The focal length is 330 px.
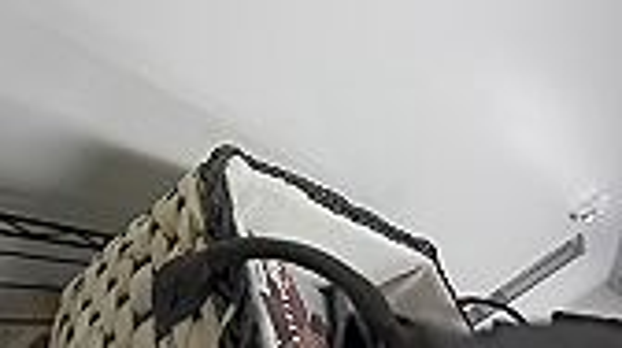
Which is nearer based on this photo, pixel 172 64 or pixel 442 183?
pixel 172 64

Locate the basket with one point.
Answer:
(138,279)

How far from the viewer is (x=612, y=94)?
57.6 centimetres

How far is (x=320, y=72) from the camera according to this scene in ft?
1.153

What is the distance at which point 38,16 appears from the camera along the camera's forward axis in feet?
0.777

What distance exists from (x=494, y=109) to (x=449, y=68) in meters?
0.133

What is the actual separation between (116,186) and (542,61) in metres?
0.567

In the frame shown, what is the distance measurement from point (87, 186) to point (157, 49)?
16.3 cm

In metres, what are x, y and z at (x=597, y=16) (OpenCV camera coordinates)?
(0.391, -0.224, 0.443)

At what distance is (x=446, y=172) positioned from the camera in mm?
556

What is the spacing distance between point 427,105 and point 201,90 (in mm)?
287

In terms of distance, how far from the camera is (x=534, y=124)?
0.553 m

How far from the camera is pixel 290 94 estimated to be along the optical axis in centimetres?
35.5

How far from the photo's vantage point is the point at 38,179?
0.313 meters

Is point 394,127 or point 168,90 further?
point 394,127

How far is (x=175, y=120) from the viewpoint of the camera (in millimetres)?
327

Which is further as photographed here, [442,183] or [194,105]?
[442,183]

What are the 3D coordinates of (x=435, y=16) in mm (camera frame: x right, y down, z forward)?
(139, -181, 358)
